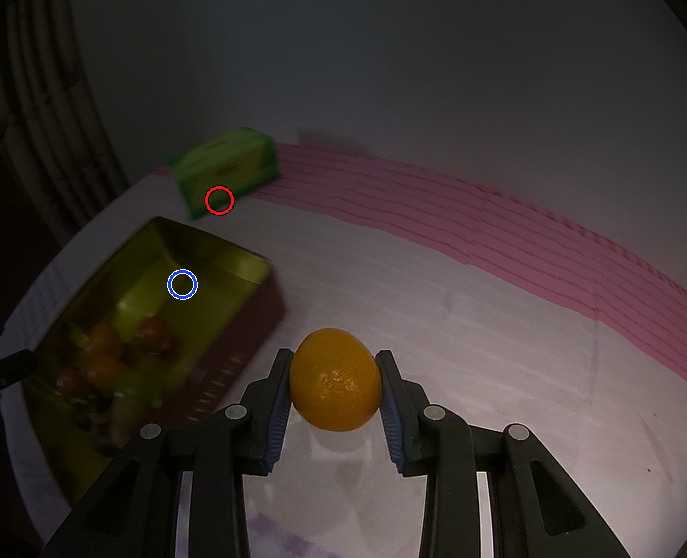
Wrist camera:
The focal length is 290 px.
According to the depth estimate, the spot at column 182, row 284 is 9.7 inches from the camera.
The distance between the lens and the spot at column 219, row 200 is 12.8 inches.
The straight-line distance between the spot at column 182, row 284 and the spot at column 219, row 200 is 5.1 inches.
